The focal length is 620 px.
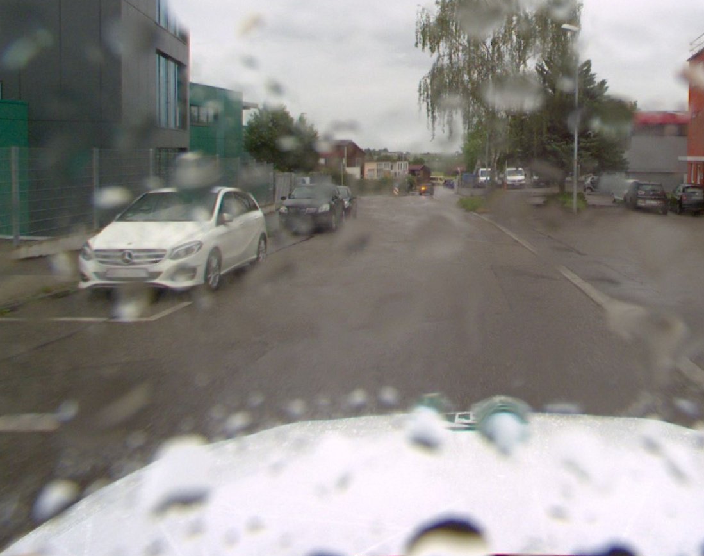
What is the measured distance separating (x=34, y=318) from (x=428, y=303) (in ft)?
15.5

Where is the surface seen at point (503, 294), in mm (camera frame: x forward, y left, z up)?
(8669, -2161, -235)

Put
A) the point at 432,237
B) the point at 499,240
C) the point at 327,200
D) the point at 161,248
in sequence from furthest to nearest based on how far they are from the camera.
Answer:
the point at 327,200 → the point at 432,237 → the point at 499,240 → the point at 161,248

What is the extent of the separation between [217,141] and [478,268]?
44013 mm

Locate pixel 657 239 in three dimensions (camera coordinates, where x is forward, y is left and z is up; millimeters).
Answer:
(15093, -7938, 911)

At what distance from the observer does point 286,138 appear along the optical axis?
165 feet

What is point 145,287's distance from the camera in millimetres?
9234

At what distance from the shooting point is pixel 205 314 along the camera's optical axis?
9.30m

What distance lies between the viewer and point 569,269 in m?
10.4

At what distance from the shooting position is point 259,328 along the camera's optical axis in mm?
7177

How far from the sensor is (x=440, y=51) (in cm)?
3009

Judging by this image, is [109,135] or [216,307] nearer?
[216,307]

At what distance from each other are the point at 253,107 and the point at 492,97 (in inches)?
1453

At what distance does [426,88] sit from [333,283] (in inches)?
963

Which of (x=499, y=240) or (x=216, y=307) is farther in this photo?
(x=499, y=240)

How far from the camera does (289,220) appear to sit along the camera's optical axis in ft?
67.1

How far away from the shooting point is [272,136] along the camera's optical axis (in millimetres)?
50569

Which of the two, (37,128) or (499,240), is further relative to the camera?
(37,128)

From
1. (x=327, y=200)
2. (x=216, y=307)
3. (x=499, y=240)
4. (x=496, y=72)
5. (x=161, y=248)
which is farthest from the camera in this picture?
(x=496, y=72)

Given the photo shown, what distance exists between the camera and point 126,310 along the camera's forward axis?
358 inches

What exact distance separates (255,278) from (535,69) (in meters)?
24.6

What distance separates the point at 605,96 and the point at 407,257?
23369 mm

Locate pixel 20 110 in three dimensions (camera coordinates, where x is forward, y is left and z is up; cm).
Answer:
(2221, 1073, 559)
